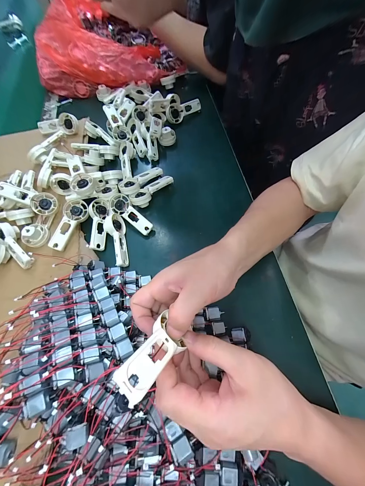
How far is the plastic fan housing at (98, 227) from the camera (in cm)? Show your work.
Endpoints: (99, 198), (100, 251)
Physical span ~ 9.4 cm
Span in the image = sqrt((100 - 99)**2 + (251 - 198)**2) = 53 px
Focal length ~ 200 px
Distance from the camera = focal length * physical span / span in the image = 200 * 9.4 / 53 = 35.5 cm
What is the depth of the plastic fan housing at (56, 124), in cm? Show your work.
Endpoints: (37, 123), (78, 123)
Physical span ~ 8.9 cm
Span in the image = 78 - 37 = 41 px
Distance from the camera = focal length * physical span / span in the image = 200 * 8.9 / 41 = 43.4 cm
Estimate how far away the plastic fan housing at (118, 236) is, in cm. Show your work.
Endpoints: (110, 213), (127, 266)
Physical span ~ 9.4 cm
Span in the image = sqrt((127 - 110)**2 + (266 - 213)**2) = 56 px
Distance from the camera = focal length * physical span / span in the image = 200 * 9.4 / 56 = 33.6 cm
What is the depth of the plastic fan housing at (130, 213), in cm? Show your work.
Endpoints: (111, 197), (152, 229)
Physical span ~ 9.3 cm
Span in the image = sqrt((152 - 111)**2 + (229 - 197)**2) = 52 px
Distance from the camera = focal length * physical span / span in the image = 200 * 9.3 / 52 = 35.8 cm
